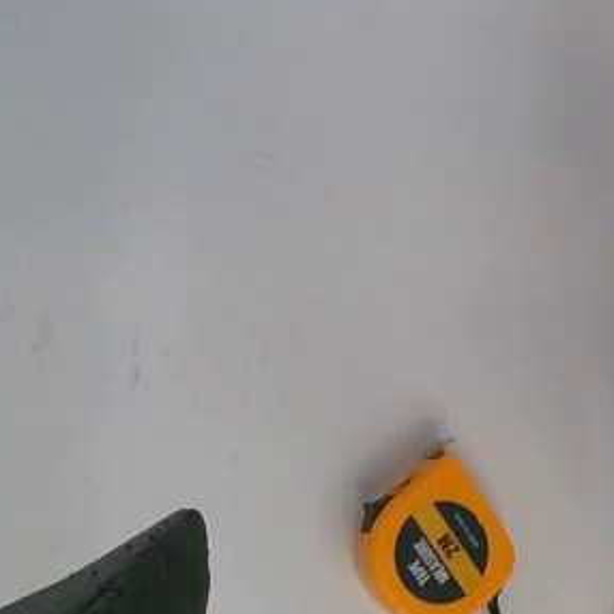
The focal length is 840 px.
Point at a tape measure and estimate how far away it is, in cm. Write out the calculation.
Location: (434, 552)
Edge pixels: (390, 492), (479, 610)
Size in the image = √((479 − 390)² + (610 − 492)²) = 148 px
Real size ≈ 6.1 cm
Distance = focal length × real size / size in the image = 840 × 6.1 / 148 = 34.6 cm
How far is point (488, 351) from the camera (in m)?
0.365
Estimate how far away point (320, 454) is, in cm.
33.4
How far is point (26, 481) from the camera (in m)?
0.291
